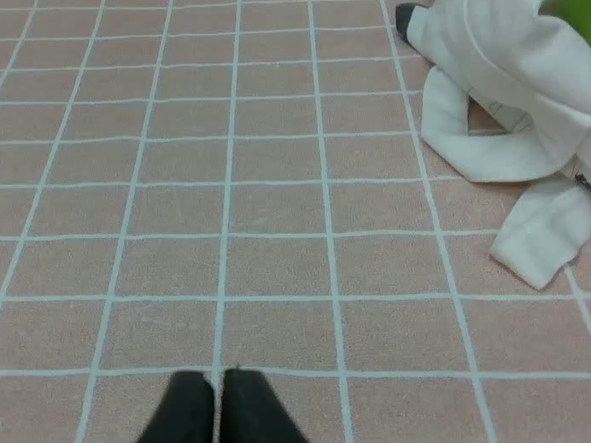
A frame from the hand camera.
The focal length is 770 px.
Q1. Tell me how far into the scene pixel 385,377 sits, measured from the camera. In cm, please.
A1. Estimated at 29.3 centimetres.

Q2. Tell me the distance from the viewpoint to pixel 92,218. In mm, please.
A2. 360 millimetres or so.

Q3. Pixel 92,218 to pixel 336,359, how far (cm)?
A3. The distance is about 13.9 centimetres.

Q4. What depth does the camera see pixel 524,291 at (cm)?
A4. I'd estimate 32.7 centimetres.

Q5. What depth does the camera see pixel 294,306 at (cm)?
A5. It's about 31.9 centimetres away.

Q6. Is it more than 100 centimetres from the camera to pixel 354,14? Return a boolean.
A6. false

